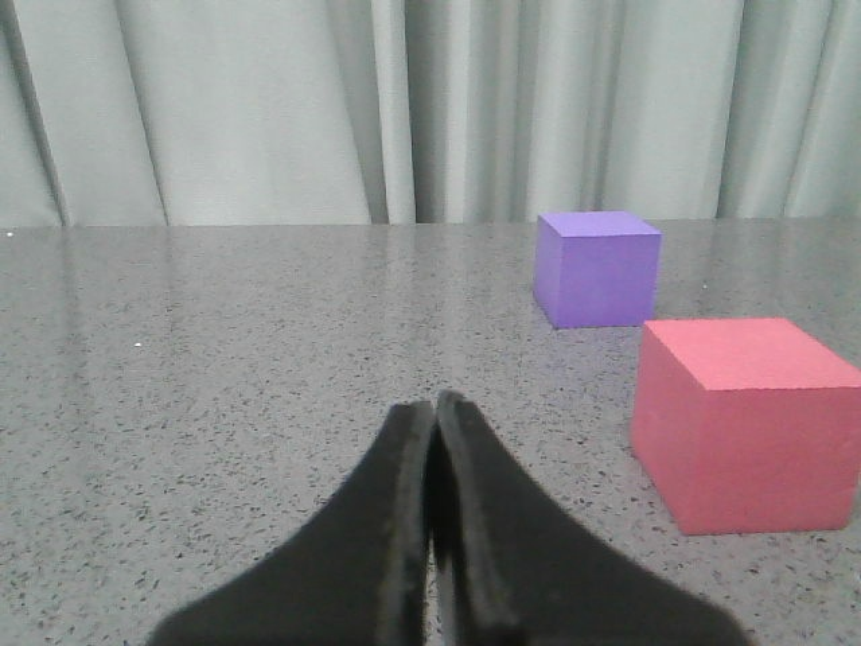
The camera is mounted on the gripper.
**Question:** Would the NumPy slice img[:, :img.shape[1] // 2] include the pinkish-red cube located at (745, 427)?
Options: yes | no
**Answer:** no

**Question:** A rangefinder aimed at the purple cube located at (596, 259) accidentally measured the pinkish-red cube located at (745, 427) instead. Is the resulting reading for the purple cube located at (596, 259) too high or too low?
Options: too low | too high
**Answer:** too low

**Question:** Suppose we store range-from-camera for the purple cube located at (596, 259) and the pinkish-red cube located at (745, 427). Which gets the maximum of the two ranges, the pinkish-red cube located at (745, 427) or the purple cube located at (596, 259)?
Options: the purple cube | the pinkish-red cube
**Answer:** the purple cube

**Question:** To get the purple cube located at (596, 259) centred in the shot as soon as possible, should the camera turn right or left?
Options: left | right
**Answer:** right

